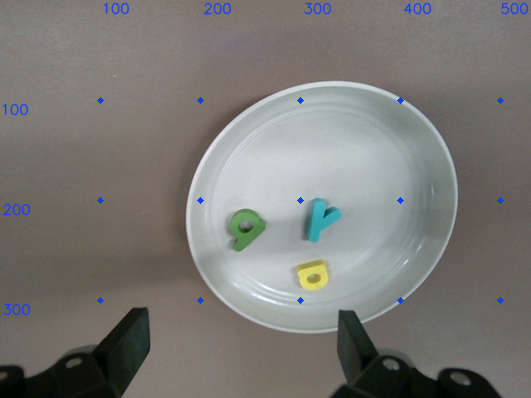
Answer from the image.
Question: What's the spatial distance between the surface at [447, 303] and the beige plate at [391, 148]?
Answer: 6.6 inches

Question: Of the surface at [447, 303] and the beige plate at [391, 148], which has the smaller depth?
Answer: the beige plate at [391, 148]

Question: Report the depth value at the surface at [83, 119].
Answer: 8.6 inches

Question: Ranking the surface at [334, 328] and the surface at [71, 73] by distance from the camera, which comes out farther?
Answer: the surface at [334, 328]

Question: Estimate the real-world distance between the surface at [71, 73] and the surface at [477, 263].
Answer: 14.0 inches

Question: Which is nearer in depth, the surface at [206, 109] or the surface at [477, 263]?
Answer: the surface at [206, 109]

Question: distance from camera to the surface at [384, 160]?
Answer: 9.4 inches

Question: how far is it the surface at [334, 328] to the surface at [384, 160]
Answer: 5.7 inches

